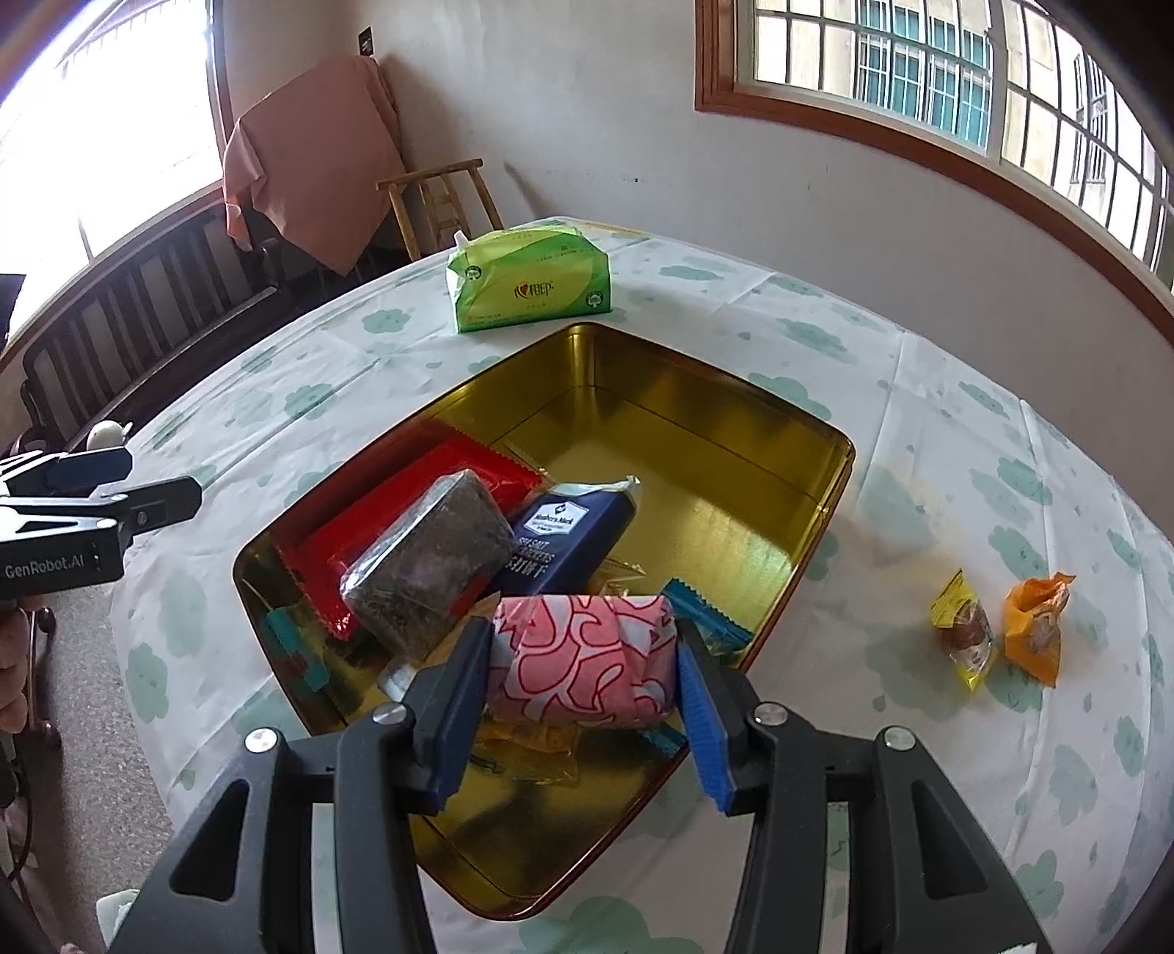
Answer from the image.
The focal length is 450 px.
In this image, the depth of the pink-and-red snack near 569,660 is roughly 9.7 centimeters.
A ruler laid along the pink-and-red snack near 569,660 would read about 4.4 centimeters.
